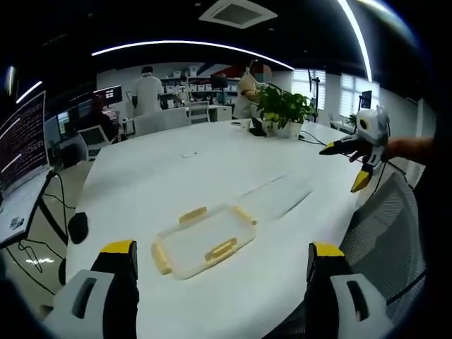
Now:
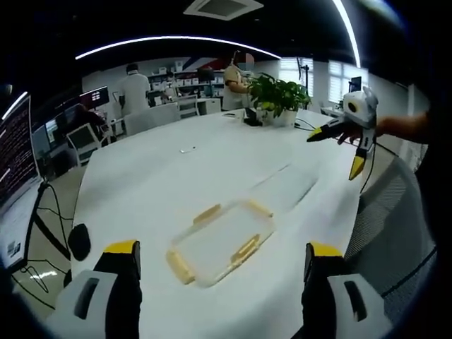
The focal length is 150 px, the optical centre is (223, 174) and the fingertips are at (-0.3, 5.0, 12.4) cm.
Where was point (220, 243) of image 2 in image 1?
[201, 242]
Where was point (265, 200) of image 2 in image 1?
[252, 208]
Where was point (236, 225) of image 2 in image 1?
[218, 228]
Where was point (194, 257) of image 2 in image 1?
[175, 251]
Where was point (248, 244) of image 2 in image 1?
[223, 246]
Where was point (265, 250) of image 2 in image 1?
[241, 254]
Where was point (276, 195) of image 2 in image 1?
[265, 205]
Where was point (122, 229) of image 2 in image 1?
[119, 223]
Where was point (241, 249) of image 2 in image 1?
[215, 249]
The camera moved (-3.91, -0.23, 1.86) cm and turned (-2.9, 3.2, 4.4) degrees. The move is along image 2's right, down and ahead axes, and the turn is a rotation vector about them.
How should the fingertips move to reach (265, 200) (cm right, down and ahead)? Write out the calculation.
In image 1: (252, 208)
Lens distortion: small
Corrected for the turn = (252, 208) rotated by (2.9, -3.2, -4.4) degrees = (245, 198)
Shift in x = 245 - 265 = -20 px
Pixels from centre = 245 - 223 = 22 px
Depth = (focal length · move right - pixels from centre · move ahead) / shift = (150 · (-3.91) - 22 · 1.86) / (-20) = (-586.5 - 40.92) / (-20) = -627.42 / (-20) = 31.4 cm
Right of the camera ≈ 9.2 cm
Down from the camera ≈ 5.6 cm
Offset = (right, down, depth) - fingertips = (9.2, 5.6, 31.4) - (-0.3, 5.0, 12.4) = (9.5, 0.6, 19.0) cm
Is that point where the fingertips would close? no
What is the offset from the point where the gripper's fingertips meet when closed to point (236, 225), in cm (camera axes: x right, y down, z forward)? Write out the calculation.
In image 1: (218, 228)
Lens distortion: small
Corrected for the turn = (218, 228) rotated by (2.9, -3.2, -4.4) degrees = (214, 220)
Shift in x = 214 - 236 = -22 px
Pixels from centre = 214 - 223 = -9 px
Depth = (focal length · move right - pixels from centre · move ahead) / shift = (150 · (-3.91) - (-9) · 1.86) / (-22) = (-586.5 - (-16.74)) / (-22) = -569.76 / (-22) = 25.9 cm
Right of the camera ≈ 2.2 cm
Down from the camera ≈ 9.2 cm
Offset = (right, down, depth) - fingertips = (2.2, 9.2, 25.9) - (-0.3, 5.0, 12.4) = (2.5, 4.2, 13.5) cm
Is that point where the fingertips would close? no
